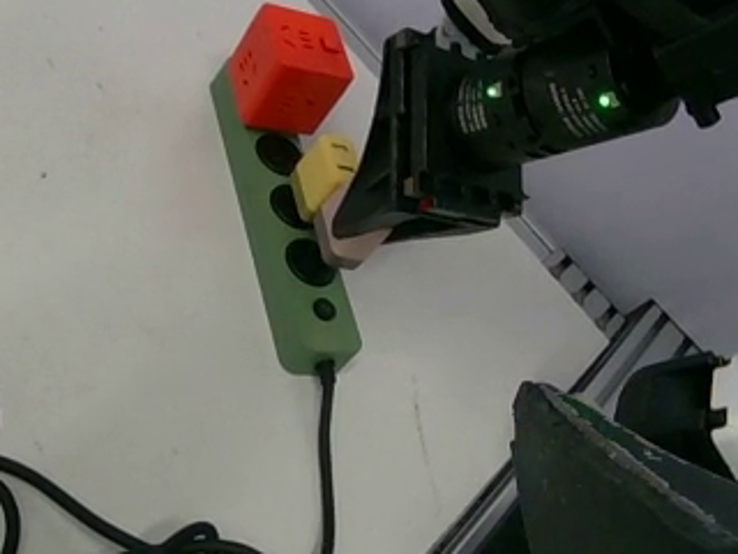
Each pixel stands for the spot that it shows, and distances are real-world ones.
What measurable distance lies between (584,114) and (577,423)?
314mm

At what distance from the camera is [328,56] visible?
0.600 meters

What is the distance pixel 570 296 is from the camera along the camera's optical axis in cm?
80.0

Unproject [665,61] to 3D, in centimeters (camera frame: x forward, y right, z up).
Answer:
(37.8, 12.0, 8.7)

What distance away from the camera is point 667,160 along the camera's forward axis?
780 millimetres

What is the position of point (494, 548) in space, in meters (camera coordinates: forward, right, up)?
(0.562, 0.077, -0.167)

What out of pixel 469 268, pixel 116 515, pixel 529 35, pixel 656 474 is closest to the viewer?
pixel 656 474

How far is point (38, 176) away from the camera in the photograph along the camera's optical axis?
53.4 centimetres

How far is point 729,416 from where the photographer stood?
1.601 feet

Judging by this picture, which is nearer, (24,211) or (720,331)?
(24,211)

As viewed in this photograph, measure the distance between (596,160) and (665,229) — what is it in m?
0.084

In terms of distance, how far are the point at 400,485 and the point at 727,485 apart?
1.538ft

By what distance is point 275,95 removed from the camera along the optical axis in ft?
1.953

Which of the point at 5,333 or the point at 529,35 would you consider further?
the point at 5,333

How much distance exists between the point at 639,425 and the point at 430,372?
15.5 centimetres

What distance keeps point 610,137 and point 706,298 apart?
0.434 m

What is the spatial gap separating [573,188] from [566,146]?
16.11 inches

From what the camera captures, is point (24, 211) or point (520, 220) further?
point (520, 220)

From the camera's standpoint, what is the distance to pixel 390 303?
646mm

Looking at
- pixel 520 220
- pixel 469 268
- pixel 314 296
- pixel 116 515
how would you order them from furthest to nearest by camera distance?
1. pixel 520 220
2. pixel 469 268
3. pixel 314 296
4. pixel 116 515

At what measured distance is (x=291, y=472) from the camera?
1.706 feet

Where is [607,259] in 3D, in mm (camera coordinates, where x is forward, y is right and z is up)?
(845, 216, 15)

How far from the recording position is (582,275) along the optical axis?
82.7 centimetres
